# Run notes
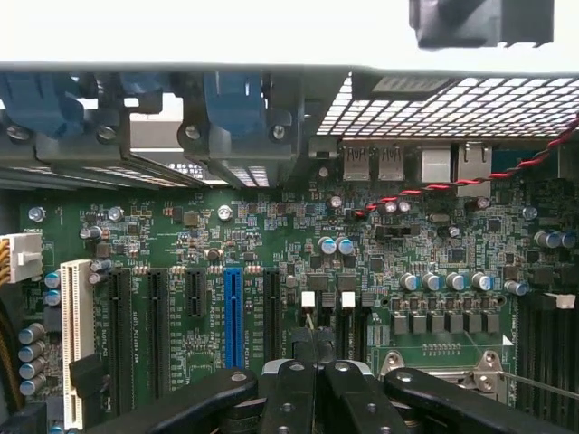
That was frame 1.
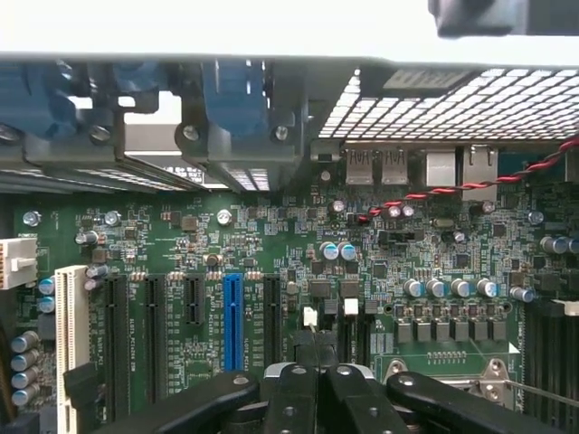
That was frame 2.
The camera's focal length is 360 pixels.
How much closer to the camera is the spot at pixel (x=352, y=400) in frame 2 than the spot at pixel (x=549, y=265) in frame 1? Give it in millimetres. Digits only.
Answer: 119
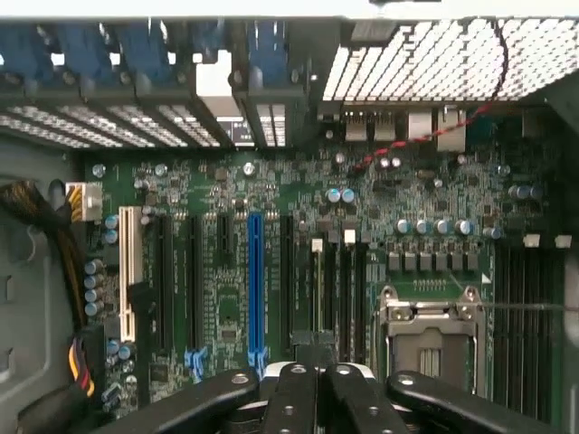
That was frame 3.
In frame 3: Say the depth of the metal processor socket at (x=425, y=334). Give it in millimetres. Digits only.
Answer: 237
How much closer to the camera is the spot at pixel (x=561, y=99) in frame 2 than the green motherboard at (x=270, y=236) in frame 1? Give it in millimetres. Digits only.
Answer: 93
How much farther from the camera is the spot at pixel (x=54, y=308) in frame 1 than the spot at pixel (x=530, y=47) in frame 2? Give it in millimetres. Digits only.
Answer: 145
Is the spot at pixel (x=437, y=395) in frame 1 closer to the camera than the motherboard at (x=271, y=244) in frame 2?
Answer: yes
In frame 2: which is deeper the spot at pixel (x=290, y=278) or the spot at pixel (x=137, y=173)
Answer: spot at pixel (x=290, y=278)
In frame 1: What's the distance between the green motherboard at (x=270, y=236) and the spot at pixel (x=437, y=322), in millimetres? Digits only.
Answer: 102
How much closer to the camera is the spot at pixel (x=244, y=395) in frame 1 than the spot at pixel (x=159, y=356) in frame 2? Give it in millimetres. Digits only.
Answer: 96
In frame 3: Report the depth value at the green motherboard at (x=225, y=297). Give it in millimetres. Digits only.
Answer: 239
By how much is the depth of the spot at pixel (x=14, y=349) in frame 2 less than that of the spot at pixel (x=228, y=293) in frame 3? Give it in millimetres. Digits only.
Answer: 60
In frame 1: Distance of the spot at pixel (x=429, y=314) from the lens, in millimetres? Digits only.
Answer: 198
